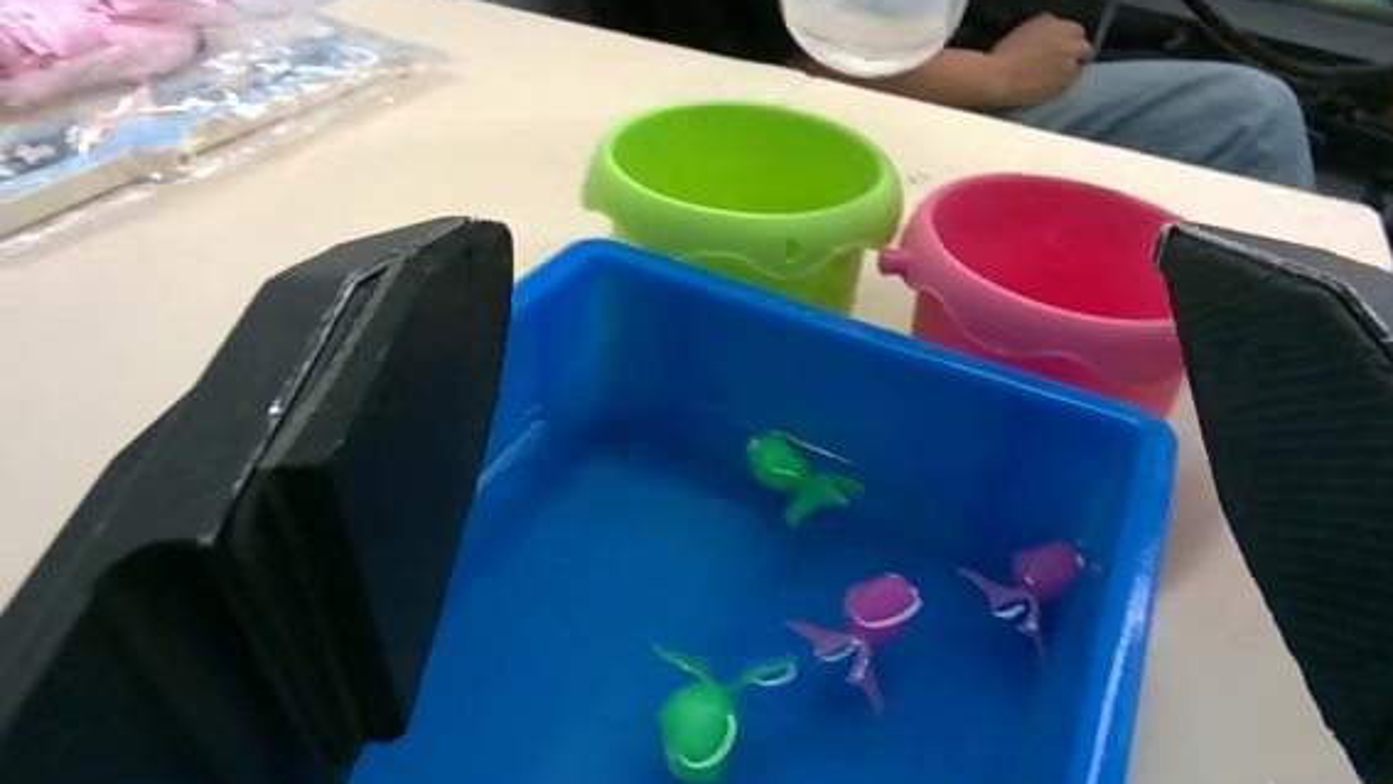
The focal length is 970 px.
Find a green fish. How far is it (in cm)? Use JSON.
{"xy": [777, 460], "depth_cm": 31.7}
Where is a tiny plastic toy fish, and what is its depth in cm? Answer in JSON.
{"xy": [1045, 571], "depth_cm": 28.2}
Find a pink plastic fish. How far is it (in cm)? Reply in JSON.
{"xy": [880, 608], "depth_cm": 28.0}
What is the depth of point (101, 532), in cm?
5.5
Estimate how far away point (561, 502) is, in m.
0.32
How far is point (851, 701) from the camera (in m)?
0.25
